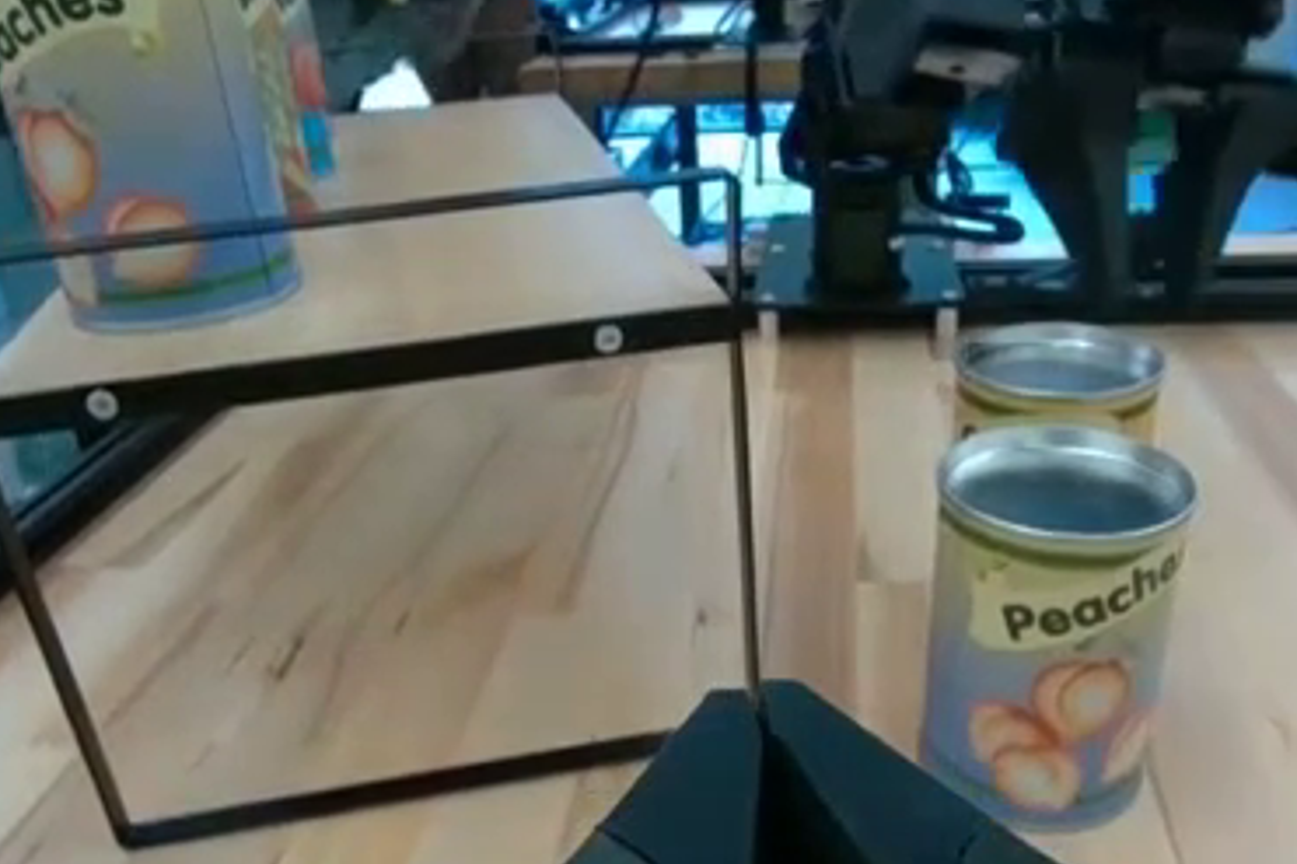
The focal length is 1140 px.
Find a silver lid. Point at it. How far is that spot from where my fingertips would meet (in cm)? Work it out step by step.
Where the fingertips would meet: pixel (748, 734), depth ≈ 11.0 cm
Silver lid: pixel (1057, 487), depth ≈ 31.1 cm
Forward = object depth - fingertip depth = 31.1 - 11.0 = 20.1 cm
Right of the fingertips ≈ 10.4 cm
Down from the fingertips ≈ -3.2 cm
Total distance = √(forward² + right² + down²) = √(20.1² + 10.4² + (-3.2)²) = 22.9 cm
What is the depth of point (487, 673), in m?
0.413
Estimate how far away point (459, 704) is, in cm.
39.7
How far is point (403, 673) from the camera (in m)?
0.416
